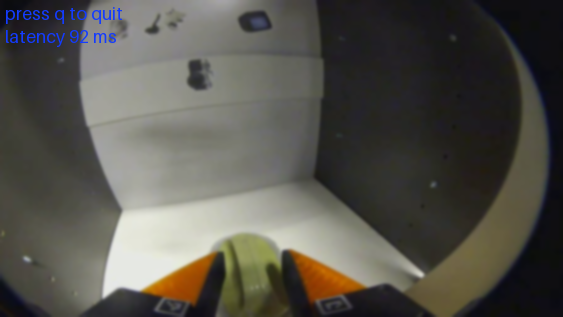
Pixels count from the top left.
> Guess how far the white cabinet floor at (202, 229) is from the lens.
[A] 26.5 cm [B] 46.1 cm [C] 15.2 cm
A
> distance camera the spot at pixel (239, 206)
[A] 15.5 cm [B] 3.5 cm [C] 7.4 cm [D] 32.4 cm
D
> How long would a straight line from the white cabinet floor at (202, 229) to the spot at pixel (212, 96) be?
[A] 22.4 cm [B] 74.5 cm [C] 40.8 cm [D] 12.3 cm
A
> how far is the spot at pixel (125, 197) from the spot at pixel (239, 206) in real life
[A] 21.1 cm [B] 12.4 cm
A
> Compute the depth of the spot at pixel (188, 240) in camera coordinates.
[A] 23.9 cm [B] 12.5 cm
A
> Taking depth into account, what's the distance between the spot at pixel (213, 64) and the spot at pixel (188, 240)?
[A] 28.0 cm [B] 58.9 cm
A
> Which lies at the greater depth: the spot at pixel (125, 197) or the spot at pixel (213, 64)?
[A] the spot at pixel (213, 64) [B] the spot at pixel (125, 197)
B
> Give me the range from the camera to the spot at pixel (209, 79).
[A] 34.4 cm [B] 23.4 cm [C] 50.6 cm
B
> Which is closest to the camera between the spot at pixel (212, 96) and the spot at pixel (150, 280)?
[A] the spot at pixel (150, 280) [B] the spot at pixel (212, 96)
A
